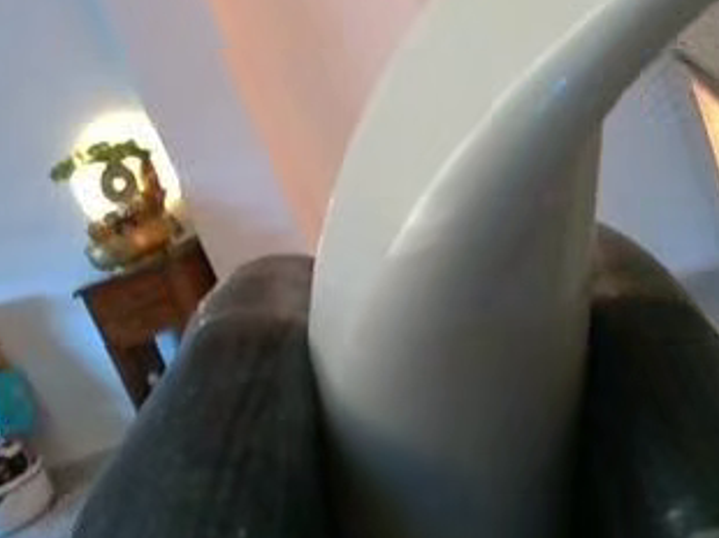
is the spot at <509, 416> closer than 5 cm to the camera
no
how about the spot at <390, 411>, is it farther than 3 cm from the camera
yes
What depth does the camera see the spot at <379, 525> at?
7.0 cm
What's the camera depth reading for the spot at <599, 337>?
6.7 cm
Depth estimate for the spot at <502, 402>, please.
6.3 cm
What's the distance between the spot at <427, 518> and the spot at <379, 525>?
0.4 cm
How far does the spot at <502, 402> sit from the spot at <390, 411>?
0.8 cm
